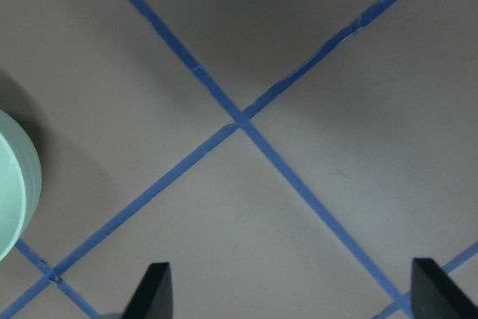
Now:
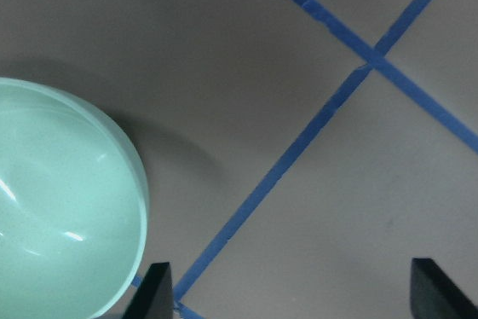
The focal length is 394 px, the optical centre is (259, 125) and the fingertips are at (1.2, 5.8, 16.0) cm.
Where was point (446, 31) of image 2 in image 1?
[298, 110]
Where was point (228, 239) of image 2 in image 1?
[107, 235]
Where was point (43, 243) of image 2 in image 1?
out of view
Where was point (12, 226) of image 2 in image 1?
out of view
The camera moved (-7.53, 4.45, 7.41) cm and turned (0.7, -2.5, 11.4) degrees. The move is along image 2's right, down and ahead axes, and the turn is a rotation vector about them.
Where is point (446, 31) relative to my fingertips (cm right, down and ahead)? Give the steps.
In image 1: (298, 110)
Lens distortion: small
Corrected for the turn = (298, 110) rotated by (-0.7, 2.5, -11.4) degrees = (312, 106)
Disparity in x = 312 - 446 = -134 px
Pixels from centre = 312 - 259 = 53 px
Depth = (focal length · move right - pixels from centre · move ahead) / disparity = (394 · (-7.53) - 53 · 7.41) / (-134) = (-2966.82 - 392.73) / (-134) = -3359.55 / (-134) = 25.1 cm
Right of the camera = (x - centre x) · depth / focal length = (446 - 259) · 25.1 / 394 = 11.9 cm
Down from the camera = (y - centre y) · depth / focal length = (31 - 125) · 25.1 / 394 = -6.0 cm
Offset = (right, down, depth) - fingertips = (11.9, -6.0, 25.1) - (1.2, 5.8, 16.0) = (10.7, -11.8, 9.1) cm
If I closed now, would that point be between the fingertips? no
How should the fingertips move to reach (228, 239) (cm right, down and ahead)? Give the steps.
In image 1: (107, 235)
Lens distortion: small
Corrected for the turn = (107, 235) rotated by (-0.7, 2.5, -11.4) degrees = (151, 264)
Disparity in x = 151 - 228 = -77 px
Pixels from centre = 151 - 259 = -108 px
Depth = (focal length · move right - pixels from centre · move ahead) / disparity = (394 · (-7.53) - (-108) · 7.41) / (-77) = (-2966.82 - (-800.28)) / (-77) = -2166.54 / (-77) = 28.1 cm
Right of the camera = (x - centre x) · depth / focal length = (228 - 259) · 28.1 / 394 = -2.2 cm
Down from the camera = (y - centre y) · depth / focal length = (239 - 125) · 28.1 / 394 = 8.1 cm
Offset = (right, down, depth) - fingertips = (-2.2, 8.1, 28.1) - (1.2, 5.8, 16.0) = (-3.4, 2.3, 12.1) cm
If I closed now, would that point be between the fingertips? no
